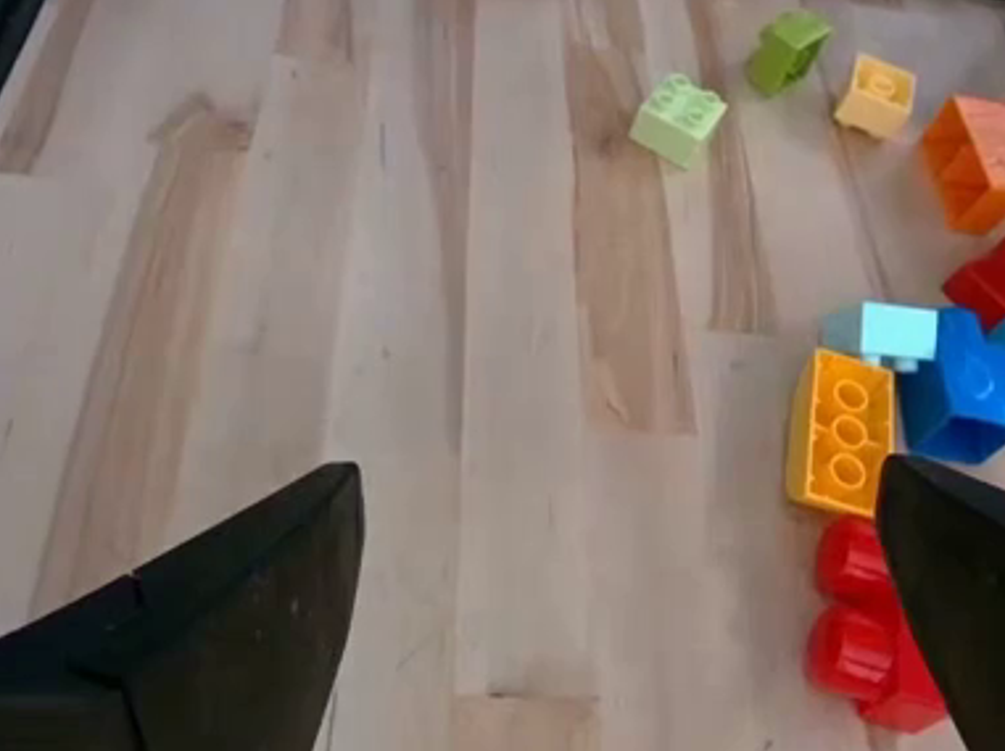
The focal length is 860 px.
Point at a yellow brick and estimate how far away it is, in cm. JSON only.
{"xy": [871, 111], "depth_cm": 42.4}
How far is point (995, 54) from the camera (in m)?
0.51
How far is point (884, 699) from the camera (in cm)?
26.4
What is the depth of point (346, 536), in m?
0.10
